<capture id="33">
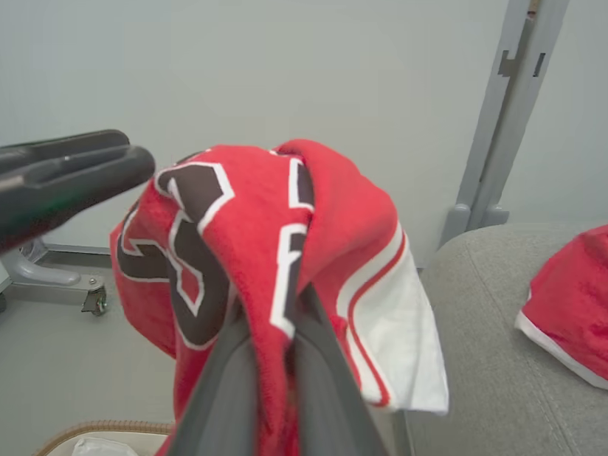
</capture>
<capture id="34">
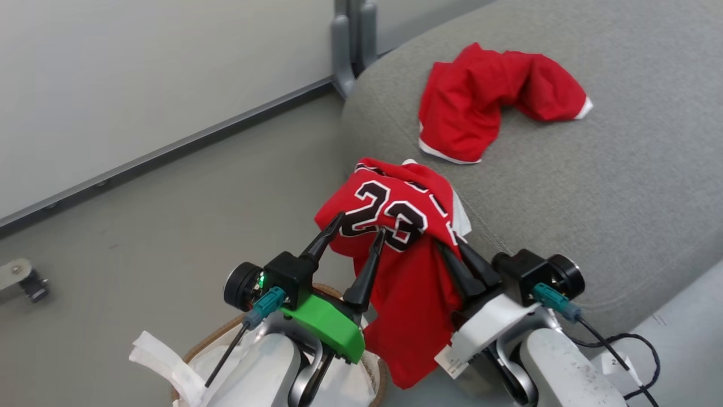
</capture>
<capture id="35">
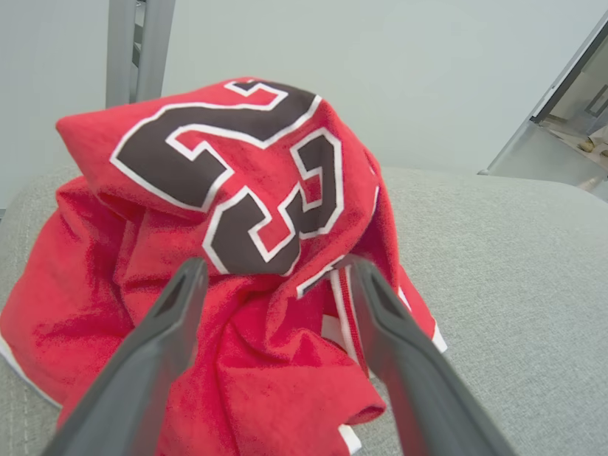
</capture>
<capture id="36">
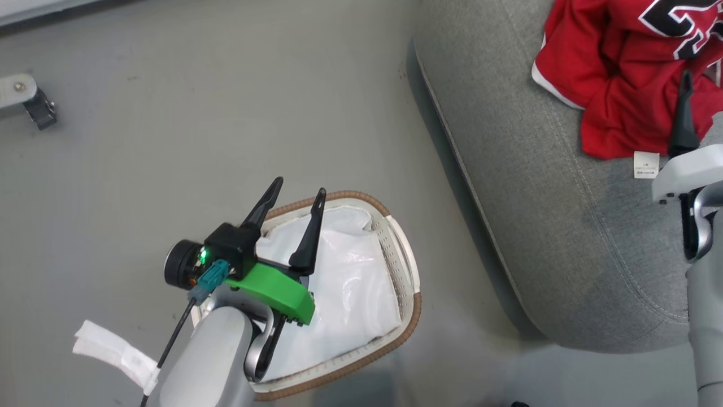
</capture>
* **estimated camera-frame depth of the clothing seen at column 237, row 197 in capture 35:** 5 in.
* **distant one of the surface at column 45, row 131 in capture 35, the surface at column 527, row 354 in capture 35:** The surface at column 45, row 131 in capture 35.
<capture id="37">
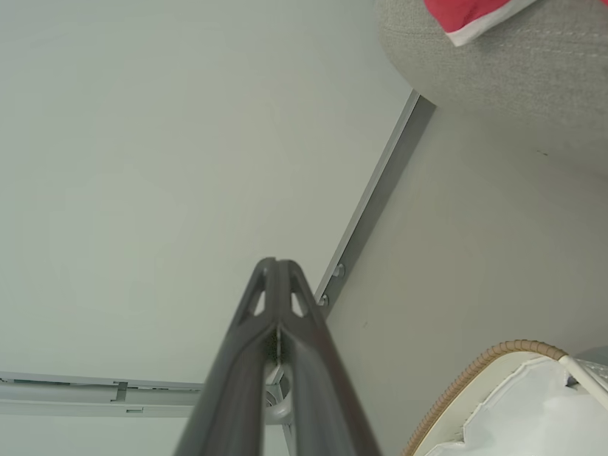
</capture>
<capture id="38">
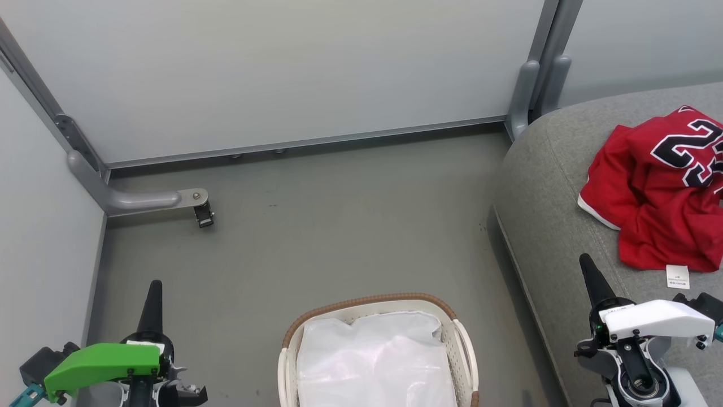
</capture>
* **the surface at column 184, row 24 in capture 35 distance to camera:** 20 in.
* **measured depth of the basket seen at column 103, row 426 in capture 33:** 16 in.
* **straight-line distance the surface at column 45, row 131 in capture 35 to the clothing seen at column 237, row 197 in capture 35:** 21 in.
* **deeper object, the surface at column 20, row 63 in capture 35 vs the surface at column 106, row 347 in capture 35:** The surface at column 20, row 63 in capture 35.
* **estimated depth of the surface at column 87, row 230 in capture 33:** 33 in.
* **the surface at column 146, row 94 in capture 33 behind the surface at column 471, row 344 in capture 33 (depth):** 12 in.
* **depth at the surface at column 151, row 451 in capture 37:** 29 in.
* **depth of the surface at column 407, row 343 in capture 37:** 28 in.
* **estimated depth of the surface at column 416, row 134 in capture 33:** 27 in.
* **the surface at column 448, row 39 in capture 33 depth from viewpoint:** 24 in.
